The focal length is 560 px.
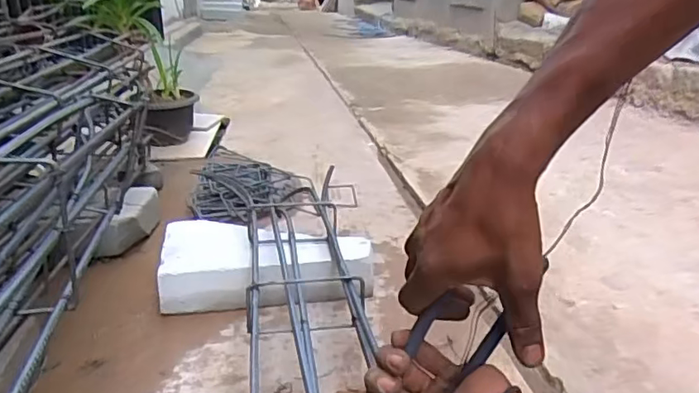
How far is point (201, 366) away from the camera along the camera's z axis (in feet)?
2.548

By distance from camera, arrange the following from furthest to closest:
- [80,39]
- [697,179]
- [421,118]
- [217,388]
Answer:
1. [421,118]
2. [697,179]
3. [80,39]
4. [217,388]

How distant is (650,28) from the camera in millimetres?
308

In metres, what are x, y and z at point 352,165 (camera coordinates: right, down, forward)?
(0.010, -0.090, 1.640)

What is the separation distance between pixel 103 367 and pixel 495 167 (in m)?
0.662

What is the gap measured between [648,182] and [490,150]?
1410 millimetres

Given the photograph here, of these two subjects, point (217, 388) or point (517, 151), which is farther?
point (217, 388)

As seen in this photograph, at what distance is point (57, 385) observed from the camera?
74.2cm

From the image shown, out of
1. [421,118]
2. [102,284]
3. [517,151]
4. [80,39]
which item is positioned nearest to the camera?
[517,151]

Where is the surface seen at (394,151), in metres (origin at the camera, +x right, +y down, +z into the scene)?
(0.149, -0.146, 1.834)

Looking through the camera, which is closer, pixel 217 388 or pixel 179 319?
pixel 217 388

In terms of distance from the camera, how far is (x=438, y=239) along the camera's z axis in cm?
35.7

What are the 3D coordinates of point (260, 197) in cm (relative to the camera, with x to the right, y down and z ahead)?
(-21.3, 0.2, 135.3)

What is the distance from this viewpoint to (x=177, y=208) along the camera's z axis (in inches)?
62.77

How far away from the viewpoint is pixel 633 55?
317 millimetres

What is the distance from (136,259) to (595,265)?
0.880 m

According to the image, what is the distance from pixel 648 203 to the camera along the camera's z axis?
1386 millimetres

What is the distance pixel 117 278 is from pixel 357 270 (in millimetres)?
440

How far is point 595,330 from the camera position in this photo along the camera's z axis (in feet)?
2.820

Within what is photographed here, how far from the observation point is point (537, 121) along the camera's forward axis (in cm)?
32.7

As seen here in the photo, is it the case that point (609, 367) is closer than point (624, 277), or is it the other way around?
point (609, 367)

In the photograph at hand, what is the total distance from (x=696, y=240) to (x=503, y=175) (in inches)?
41.43

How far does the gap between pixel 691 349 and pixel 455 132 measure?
4.488 ft
